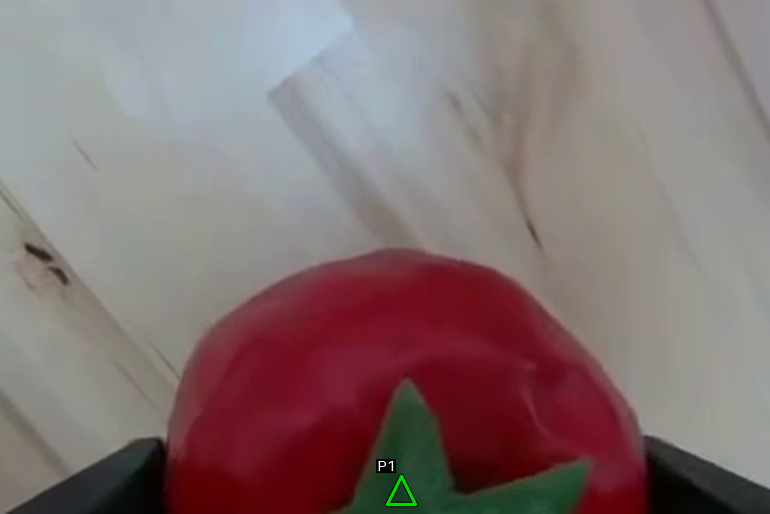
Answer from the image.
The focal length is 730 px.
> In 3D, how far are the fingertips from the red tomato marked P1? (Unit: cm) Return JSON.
{"answer_cm": 2.7}
